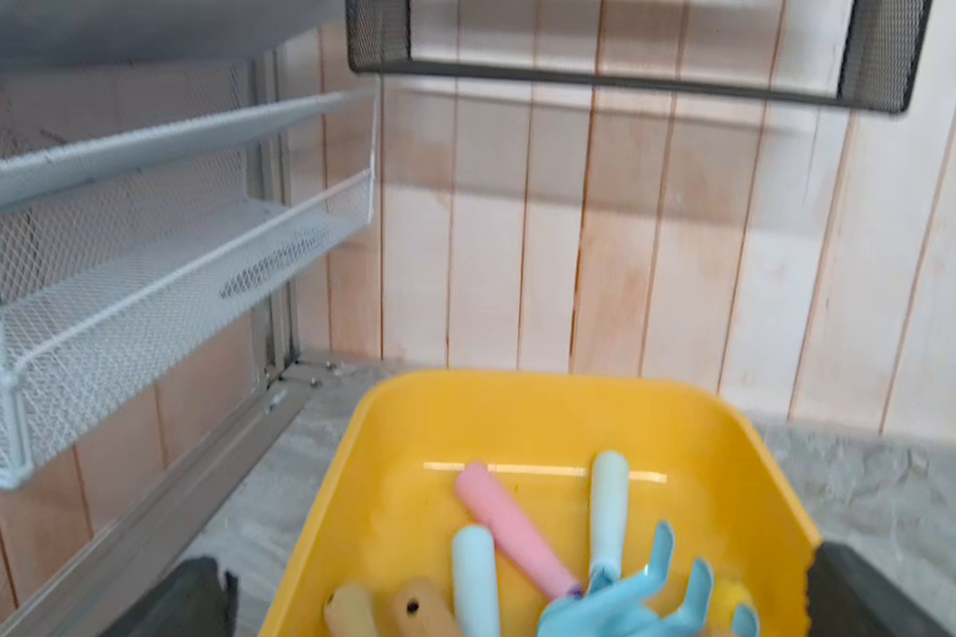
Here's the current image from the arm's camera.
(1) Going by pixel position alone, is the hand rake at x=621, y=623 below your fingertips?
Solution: yes
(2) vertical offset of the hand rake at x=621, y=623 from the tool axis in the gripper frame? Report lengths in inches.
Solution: down by 8.3 inches
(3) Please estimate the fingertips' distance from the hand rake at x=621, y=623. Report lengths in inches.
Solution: 9.9 inches
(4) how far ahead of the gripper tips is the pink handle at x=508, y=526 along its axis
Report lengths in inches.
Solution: 7.3 inches
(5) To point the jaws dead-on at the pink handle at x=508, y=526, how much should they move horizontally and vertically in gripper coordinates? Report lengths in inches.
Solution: left by 0.1 inches, down by 8.8 inches
